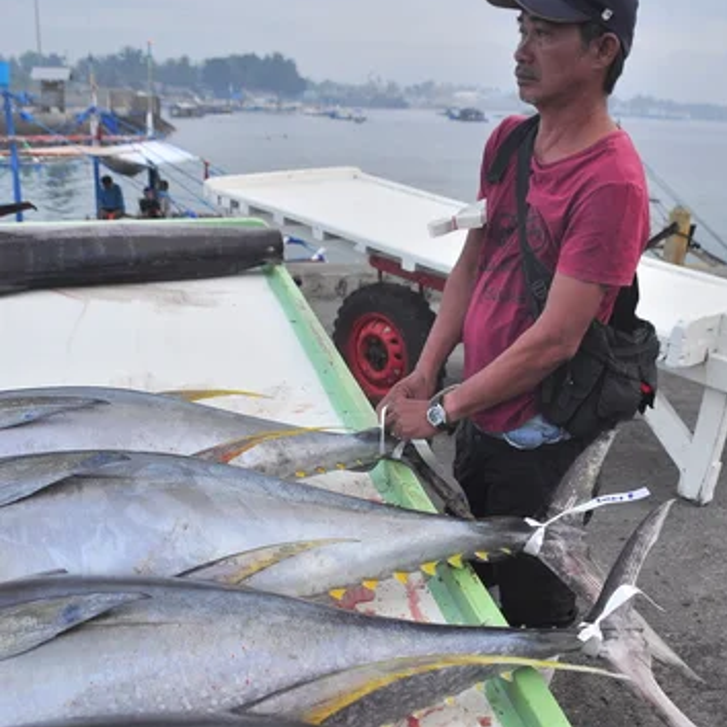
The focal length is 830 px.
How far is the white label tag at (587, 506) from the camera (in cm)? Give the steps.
Opposite edges: (547, 507), (648, 498)
Actual span ≈ 26.3 cm
Apparent span = √((648 − 547)² + (507 − 498)²) = 101 px
Distance from the camera = focal length × actual span ÷ apparent span = 830 × 26.3 ÷ 101 = 216.1 cm
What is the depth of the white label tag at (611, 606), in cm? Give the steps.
Opposite edges: (626, 583), (587, 653)
Actual span ≈ 18.3 cm
Apparent span = √((626 − 587)² + (653 − 583)²) = 80 px
Distance from the camera = focal length × actual span ÷ apparent span = 830 × 18.3 ÷ 80 = 189.9 cm
